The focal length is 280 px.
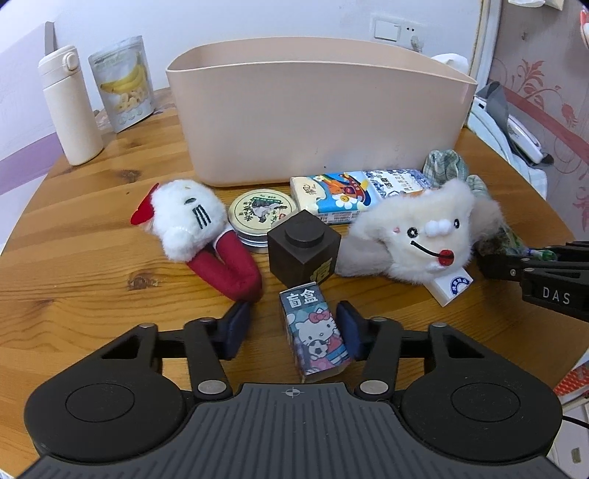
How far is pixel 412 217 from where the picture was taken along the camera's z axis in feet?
0.503

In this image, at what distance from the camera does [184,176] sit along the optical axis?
0.890 ft

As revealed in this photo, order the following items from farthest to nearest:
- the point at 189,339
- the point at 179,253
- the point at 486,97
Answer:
1. the point at 486,97
2. the point at 179,253
3. the point at 189,339

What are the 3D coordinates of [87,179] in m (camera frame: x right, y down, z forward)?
(-0.271, -0.082, 0.280)

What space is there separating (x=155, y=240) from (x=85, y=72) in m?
0.606

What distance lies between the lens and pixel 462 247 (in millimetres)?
154

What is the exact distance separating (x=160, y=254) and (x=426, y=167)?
0.254m

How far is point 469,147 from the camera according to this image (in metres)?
0.346

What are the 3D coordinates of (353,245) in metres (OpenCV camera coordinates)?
(0.040, 0.003, 0.178)

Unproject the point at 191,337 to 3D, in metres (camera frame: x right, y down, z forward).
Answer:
(-0.035, 0.033, 0.087)

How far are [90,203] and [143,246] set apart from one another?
120 mm

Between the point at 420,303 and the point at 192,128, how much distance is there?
0.713 ft

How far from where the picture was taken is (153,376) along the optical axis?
6.0 cm

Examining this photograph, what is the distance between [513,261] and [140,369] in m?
0.221

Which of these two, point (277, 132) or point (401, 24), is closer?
point (277, 132)

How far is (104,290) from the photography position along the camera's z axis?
0.575 ft

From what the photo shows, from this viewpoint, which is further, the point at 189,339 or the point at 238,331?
the point at 238,331

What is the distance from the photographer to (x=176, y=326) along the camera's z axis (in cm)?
16.1

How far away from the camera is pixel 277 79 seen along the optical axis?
168 millimetres

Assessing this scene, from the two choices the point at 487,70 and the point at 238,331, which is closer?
the point at 238,331

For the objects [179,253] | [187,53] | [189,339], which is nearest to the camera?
[189,339]

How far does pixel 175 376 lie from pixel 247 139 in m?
0.178

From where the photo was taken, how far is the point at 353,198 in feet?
0.696
